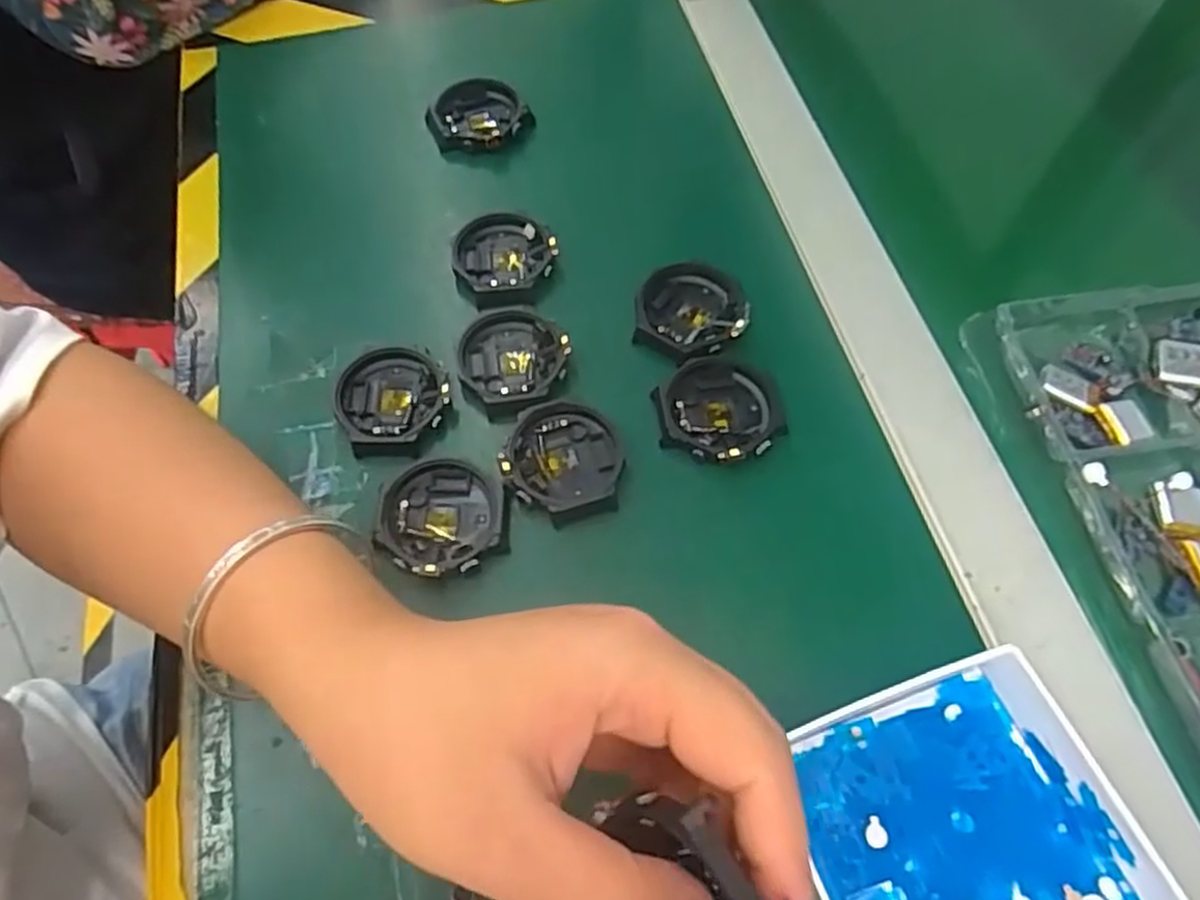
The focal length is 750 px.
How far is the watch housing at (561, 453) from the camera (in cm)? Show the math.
Edge pixels: (498, 461), (625, 461)
True size ≈ 5.3 cm
Apparent size = 625 − 498 = 127 px
Depth = focal length × true size / apparent size = 750 × 5.3 / 127 = 31.3 cm
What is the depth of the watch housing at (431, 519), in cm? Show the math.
Edge pixels: (377, 519), (506, 519)
True size ≈ 5.2 cm
Apparent size = 506 − 377 = 129 px
Depth = focal length × true size / apparent size = 750 × 5.2 / 129 = 30.2 cm
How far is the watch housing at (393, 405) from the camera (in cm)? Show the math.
Edge pixels: (334, 400), (451, 400)
True size ≈ 5.1 cm
Apparent size = 451 − 334 = 117 px
Depth = focal length × true size / apparent size = 750 × 5.1 / 117 = 32.7 cm
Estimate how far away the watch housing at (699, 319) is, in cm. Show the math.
Edge pixels: (634, 313), (750, 313)
True size ≈ 5.3 cm
Apparent size = 750 − 634 = 116 px
Depth = focal length × true size / apparent size = 750 × 5.3 / 116 = 34.3 cm
